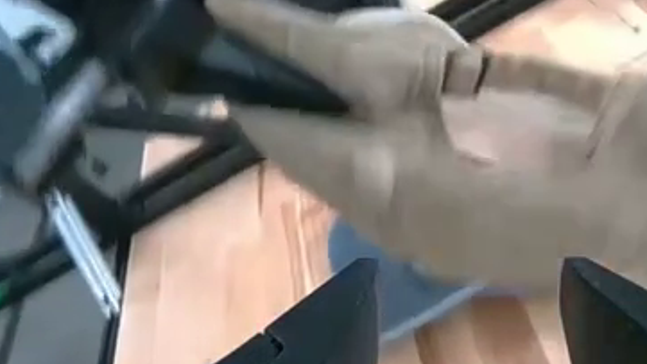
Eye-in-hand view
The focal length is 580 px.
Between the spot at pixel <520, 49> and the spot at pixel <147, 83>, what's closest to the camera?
the spot at pixel <147, 83>
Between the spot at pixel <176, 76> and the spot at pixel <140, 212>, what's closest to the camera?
the spot at pixel <176, 76>
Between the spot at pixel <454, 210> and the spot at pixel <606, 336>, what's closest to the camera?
the spot at pixel <606, 336>
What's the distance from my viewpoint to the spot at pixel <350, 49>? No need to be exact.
approximately 22 centimetres
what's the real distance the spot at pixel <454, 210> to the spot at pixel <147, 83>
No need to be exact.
approximately 12 centimetres
